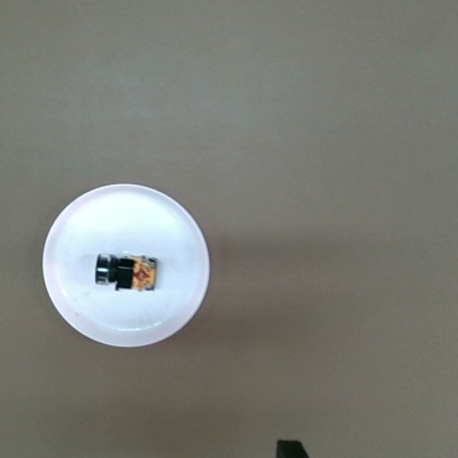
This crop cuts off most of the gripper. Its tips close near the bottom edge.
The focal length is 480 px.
Does the end effector have to travel left to line up with the switch @ (125, 271)? Format: JSON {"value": true}
I'm the arm. In my wrist camera, how far is the switch @ (125, 271) above or below where I'm pointing? (in m) Format: JSON Use signs: + is up. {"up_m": 0.025}
Determine if the end effector, advanced 0.1 m along its pointing direction, would still be short of the switch @ (125, 271). Format: JSON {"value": true}
